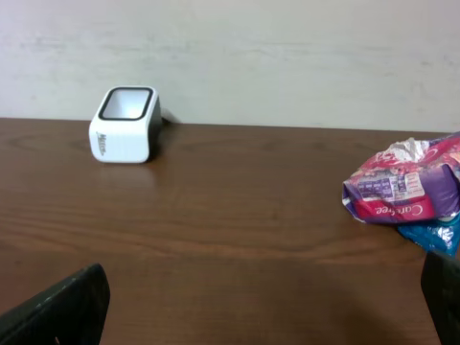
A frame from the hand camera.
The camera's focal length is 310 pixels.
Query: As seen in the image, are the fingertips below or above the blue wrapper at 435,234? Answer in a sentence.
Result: In the image, the fingertips are below the blue wrapper at 435,234.
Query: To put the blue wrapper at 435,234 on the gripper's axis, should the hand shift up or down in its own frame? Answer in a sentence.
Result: In the gripper's frame, pointing straight at the blue wrapper at 435,234 requires the gripper to move down.
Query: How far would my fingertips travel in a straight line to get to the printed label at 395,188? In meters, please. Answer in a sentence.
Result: I estimate 0.275 meters.
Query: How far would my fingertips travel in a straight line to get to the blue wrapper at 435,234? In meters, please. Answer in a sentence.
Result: I estimate 0.302 meters.
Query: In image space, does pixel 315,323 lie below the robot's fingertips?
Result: Yes.
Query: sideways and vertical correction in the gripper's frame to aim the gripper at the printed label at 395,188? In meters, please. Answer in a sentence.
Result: The gripper should go 0.144 meters right and 0.081 meters down.
